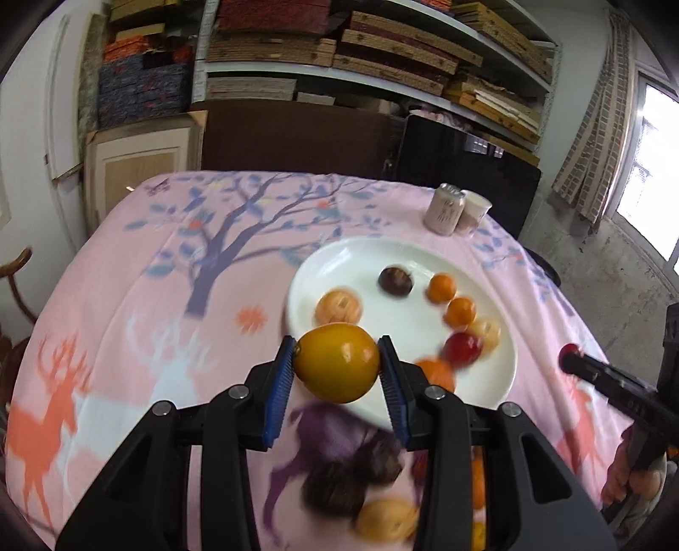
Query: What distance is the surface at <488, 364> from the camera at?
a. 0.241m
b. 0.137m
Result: a.
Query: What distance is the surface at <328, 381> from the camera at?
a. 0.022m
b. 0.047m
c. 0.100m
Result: c.
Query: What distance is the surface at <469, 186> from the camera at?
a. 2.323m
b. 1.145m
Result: b.
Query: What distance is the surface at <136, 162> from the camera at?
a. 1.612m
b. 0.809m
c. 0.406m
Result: b.
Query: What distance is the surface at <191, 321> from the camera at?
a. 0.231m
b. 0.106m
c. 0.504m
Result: a.
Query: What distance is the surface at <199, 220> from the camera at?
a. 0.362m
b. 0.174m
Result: a.
